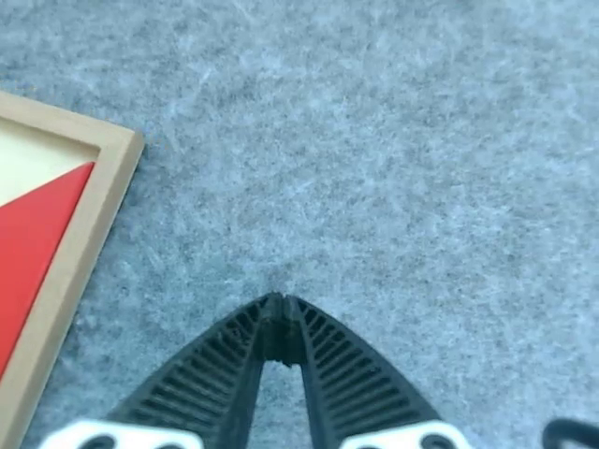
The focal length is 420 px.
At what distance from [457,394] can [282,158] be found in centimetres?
9.4

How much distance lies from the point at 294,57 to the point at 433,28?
0.168ft

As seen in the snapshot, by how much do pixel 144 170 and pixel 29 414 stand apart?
90 millimetres

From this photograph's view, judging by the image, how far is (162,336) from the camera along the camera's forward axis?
0.463 feet

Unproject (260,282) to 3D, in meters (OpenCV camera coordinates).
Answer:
(-0.017, 0.019, 0.141)

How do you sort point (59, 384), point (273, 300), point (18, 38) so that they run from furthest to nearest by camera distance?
point (18, 38), point (59, 384), point (273, 300)

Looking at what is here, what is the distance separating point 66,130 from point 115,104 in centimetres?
2.0

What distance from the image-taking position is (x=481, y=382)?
0.13 meters

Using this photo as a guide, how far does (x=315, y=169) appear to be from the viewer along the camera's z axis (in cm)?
14.7

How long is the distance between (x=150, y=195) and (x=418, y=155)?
96 mm

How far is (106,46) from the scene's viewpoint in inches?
6.59

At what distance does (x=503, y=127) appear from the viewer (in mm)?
142

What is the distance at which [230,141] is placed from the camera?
152mm

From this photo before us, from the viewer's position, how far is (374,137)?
14.6cm

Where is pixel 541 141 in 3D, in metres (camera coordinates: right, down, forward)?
(0.076, -0.027, 0.139)

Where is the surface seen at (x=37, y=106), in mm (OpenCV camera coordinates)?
(-100, -44, 156)

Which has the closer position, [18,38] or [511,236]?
[511,236]

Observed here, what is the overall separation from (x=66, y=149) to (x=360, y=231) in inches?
4.38

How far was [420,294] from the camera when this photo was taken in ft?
0.44

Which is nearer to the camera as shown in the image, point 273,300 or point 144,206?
point 273,300

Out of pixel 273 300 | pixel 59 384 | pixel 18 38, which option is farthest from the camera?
pixel 18 38

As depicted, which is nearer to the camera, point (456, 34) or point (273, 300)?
point (273, 300)

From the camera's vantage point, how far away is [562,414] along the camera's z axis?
12.3cm
